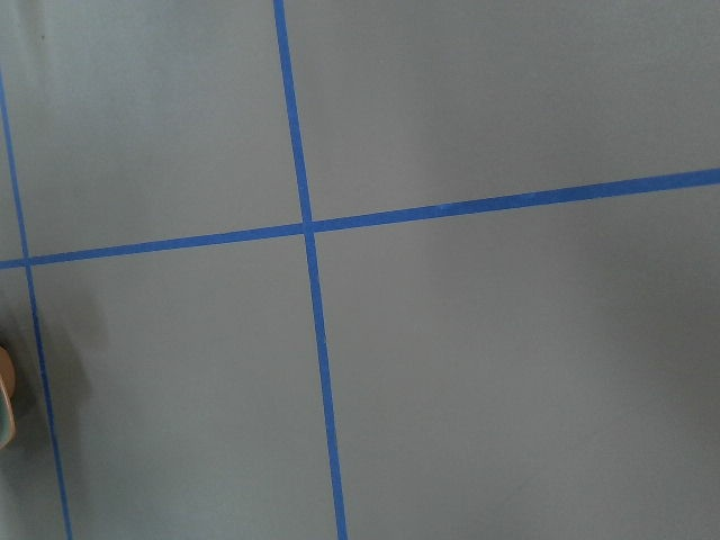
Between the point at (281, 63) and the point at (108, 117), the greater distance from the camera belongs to the point at (108, 117).
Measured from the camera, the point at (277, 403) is 50.0 cm away.
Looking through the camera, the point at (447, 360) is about 42.5 cm away.
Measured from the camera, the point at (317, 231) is 46.2 cm away.
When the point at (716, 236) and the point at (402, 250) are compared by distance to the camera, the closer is the point at (716, 236).
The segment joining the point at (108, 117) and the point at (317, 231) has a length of 27.7 cm.
